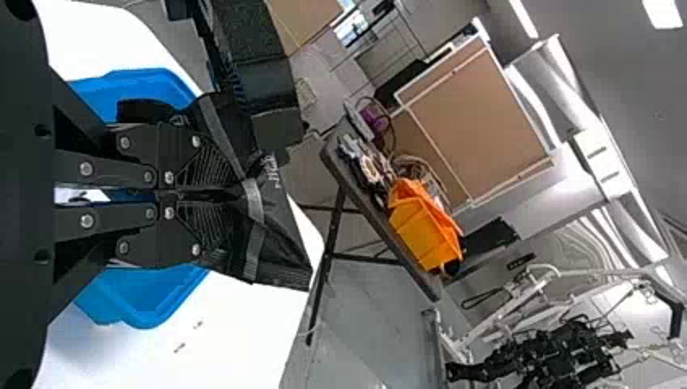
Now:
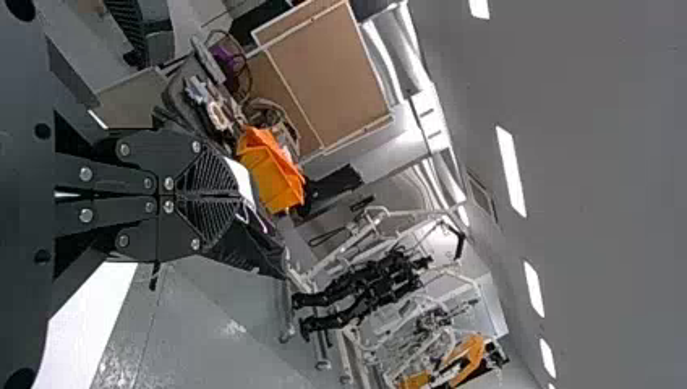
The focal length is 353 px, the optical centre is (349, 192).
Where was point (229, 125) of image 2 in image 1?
[380, 178]
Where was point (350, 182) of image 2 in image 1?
[504, 237]
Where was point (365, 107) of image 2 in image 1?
[519, 152]
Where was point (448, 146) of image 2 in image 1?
[630, 190]
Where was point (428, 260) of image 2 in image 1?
[626, 336]
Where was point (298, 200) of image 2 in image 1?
[456, 255]
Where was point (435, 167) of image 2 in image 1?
[612, 217]
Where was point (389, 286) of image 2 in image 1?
[570, 365]
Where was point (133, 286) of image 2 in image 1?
[295, 342]
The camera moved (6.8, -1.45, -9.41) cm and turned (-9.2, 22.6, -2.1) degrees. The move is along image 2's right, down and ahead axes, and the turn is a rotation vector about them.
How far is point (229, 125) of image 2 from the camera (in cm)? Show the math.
Same point in image 1: (380, 178)
Lens distortion: small
Without the rotation = (380, 178) rotated by (9.2, -22.6, 2.1) degrees = (238, 116)
Disparity in x = 238 - 229 = 9 px, too small to triangulate
Depth by eye ≈ 144.6 cm
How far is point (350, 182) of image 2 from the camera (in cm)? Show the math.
Same point in image 1: (504, 237)
Lens distortion: small
Without the rotation = (504, 237) rotated by (9.2, -22.6, 2.1) degrees = (354, 181)
Disparity in x = 354 - 350 = 4 px, too small to triangulate
Depth by eye ≈ 509.4 cm
